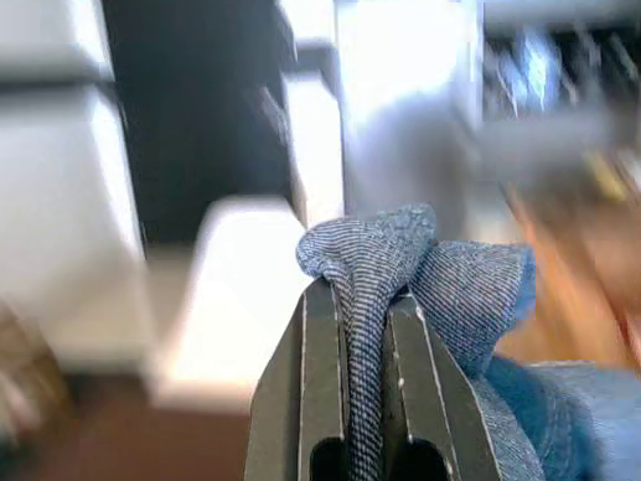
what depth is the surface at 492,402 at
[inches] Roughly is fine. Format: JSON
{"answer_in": 4}
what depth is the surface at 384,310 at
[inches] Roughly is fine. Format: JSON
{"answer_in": 3}
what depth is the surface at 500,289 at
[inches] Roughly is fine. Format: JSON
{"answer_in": 4}
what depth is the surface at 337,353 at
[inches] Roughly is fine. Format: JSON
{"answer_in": 3}
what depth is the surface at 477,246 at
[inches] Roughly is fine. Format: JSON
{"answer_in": 5}
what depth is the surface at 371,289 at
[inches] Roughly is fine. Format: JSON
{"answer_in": 4}
